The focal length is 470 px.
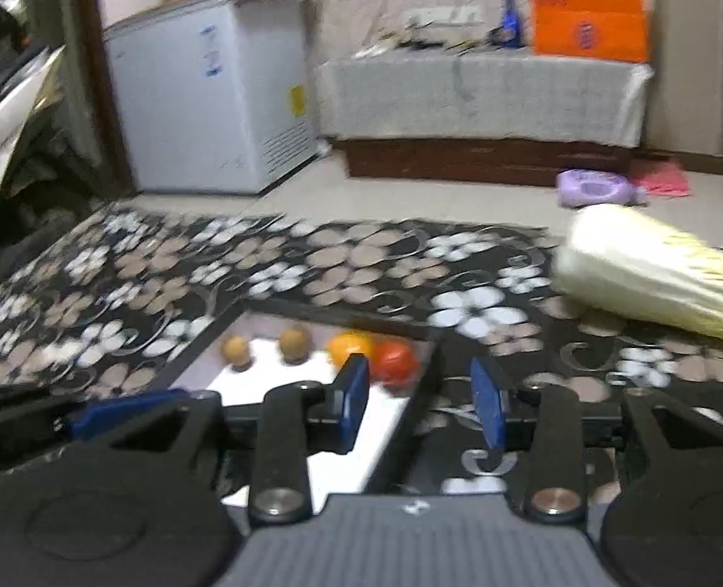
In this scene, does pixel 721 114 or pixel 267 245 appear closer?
pixel 267 245

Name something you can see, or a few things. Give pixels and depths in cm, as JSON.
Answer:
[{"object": "covered cabinet", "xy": [482, 100], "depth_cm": 156.5}, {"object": "freezer", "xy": [208, 87], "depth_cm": 173.3}, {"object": "napa cabbage", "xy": [660, 282], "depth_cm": 30.4}]

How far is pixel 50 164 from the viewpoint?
1.191m

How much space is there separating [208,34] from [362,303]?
1.651 metres

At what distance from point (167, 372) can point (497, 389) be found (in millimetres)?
280

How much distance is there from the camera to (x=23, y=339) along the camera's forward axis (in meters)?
0.449

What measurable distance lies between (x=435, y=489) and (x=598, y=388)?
13.7cm

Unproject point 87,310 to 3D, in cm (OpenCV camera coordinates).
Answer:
(-32.0, 2.7, 48.4)

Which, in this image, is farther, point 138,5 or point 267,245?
point 138,5

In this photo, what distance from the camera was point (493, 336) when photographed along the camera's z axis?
366 millimetres

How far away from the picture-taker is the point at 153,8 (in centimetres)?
161.9

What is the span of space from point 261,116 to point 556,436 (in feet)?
6.515

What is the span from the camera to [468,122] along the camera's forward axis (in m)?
1.636

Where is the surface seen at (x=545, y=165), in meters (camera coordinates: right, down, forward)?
(0.673, -0.469, 1.607)

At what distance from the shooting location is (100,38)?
1790mm

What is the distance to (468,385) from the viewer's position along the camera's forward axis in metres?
0.328

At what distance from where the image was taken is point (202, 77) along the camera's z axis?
1.716 m

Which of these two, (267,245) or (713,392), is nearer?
(713,392)
